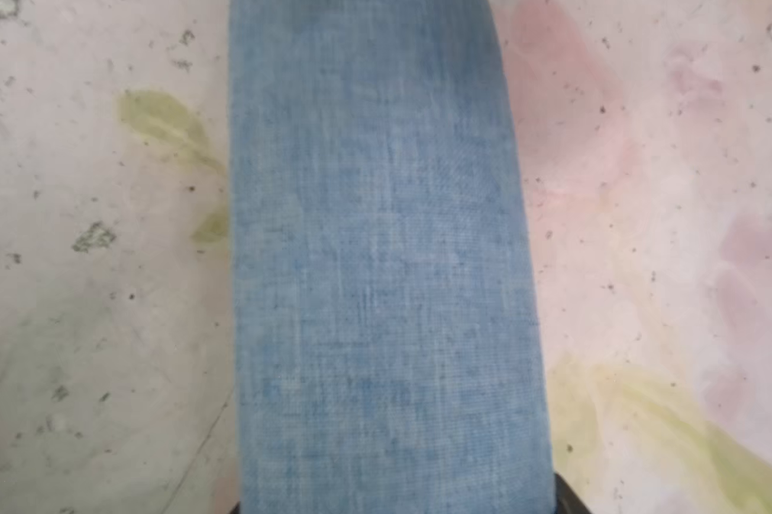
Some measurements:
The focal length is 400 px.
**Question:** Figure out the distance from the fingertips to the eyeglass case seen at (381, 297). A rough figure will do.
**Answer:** 5 cm

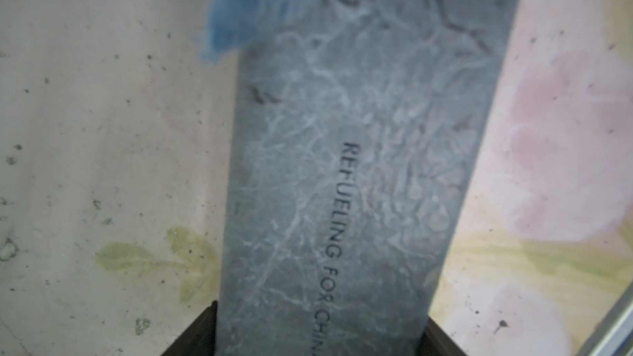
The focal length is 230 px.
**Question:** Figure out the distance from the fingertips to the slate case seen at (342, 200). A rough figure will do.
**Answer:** 6 cm

